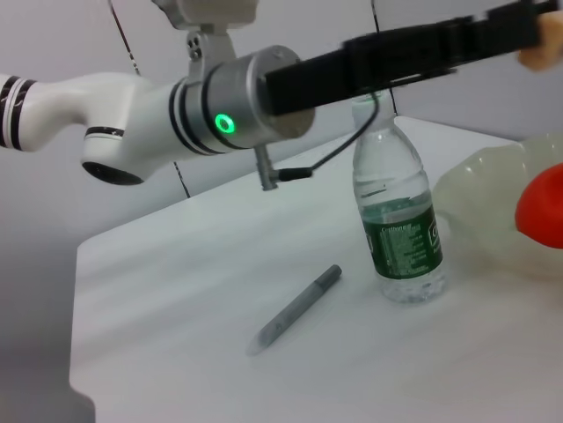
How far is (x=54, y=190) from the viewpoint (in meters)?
0.832

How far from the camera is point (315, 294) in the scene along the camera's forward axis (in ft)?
1.646

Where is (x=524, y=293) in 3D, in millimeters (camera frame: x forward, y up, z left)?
(430, -65, -190)

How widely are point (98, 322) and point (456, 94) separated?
58.4 cm

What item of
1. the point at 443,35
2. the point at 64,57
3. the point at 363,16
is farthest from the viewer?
the point at 363,16

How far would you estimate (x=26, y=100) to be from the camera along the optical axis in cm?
44.5

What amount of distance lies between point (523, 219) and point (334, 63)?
25.4 centimetres

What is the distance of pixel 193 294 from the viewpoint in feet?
1.925

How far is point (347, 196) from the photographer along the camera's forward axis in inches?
27.81

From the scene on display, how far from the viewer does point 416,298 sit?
0.455 metres

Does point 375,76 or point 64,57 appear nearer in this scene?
point 375,76

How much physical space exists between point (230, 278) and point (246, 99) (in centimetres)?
30.1

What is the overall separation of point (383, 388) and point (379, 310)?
9.2 cm

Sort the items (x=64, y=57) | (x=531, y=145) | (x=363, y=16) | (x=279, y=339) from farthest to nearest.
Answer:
(x=363, y=16), (x=64, y=57), (x=531, y=145), (x=279, y=339)

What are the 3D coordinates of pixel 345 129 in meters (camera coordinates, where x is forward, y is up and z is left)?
(0.963, 0.149, -0.105)

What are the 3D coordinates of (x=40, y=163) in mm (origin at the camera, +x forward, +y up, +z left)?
(813, 74, 374)

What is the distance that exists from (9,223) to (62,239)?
0.257ft

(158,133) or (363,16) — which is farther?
(363,16)

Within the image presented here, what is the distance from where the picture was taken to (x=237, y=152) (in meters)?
0.916

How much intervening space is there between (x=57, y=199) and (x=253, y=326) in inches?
19.16

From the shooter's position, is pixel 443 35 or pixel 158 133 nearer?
pixel 443 35

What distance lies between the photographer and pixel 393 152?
0.414 meters

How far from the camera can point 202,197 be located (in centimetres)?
87.1
